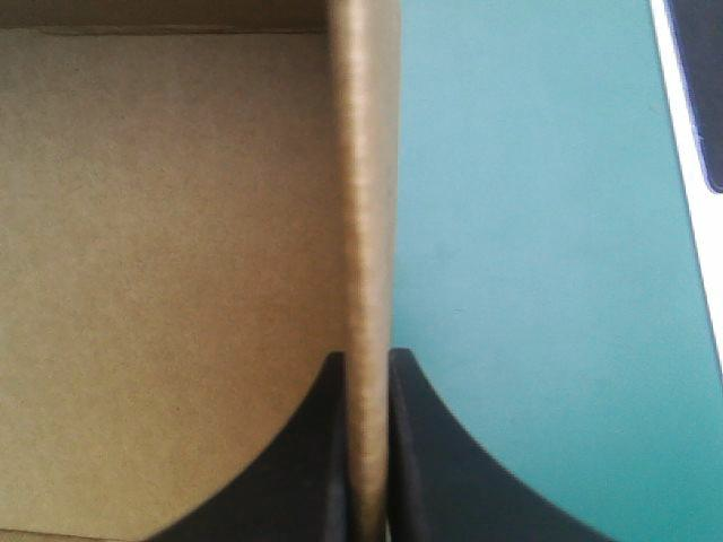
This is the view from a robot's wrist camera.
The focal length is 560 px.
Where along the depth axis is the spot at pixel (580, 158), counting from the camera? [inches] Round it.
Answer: 11 inches.
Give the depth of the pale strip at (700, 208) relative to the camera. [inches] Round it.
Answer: 11 inches.
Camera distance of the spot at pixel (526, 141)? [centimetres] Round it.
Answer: 27 centimetres.
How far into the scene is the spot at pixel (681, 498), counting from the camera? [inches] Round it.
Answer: 10 inches.
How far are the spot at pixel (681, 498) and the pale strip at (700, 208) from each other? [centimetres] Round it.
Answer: 14 centimetres.
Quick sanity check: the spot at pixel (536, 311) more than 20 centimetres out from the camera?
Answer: Yes.
